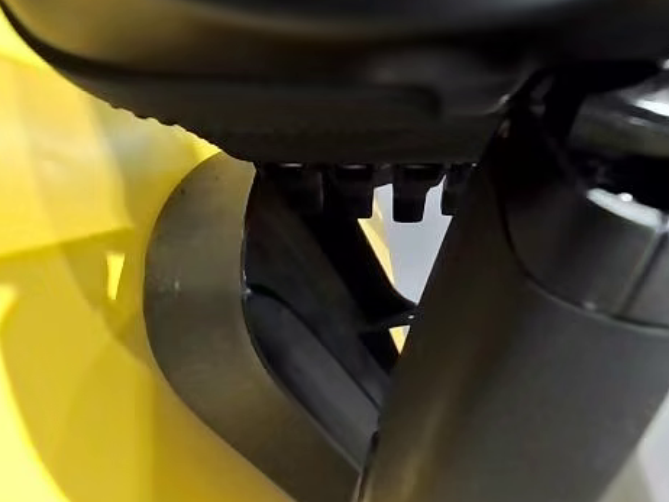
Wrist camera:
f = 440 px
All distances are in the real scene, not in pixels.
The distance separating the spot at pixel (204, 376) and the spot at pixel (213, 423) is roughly 1.7 centimetres.
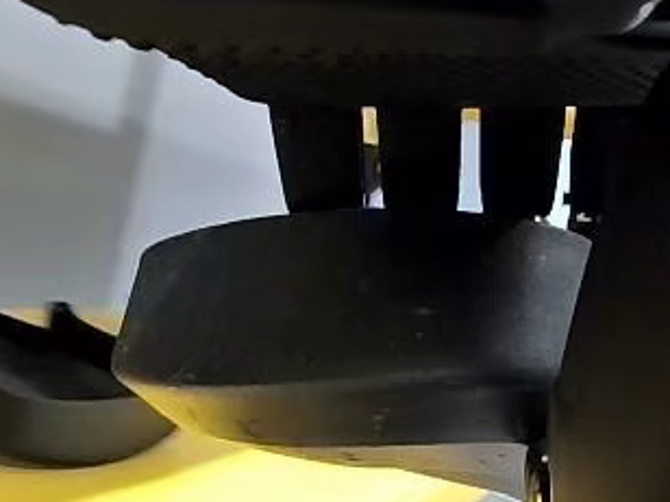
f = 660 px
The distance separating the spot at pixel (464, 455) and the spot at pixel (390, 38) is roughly 8.4 centimetres.
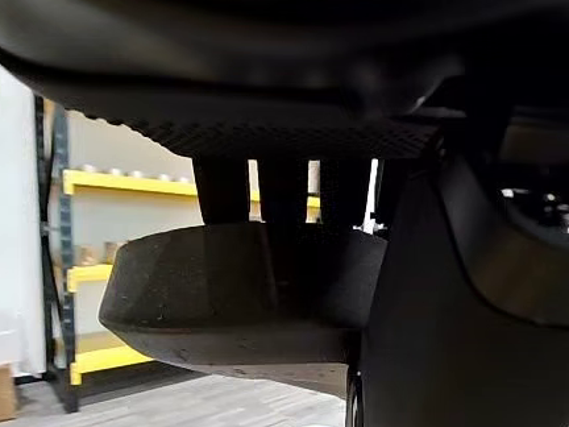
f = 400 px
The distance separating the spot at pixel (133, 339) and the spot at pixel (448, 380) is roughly 9.1 centimetres.
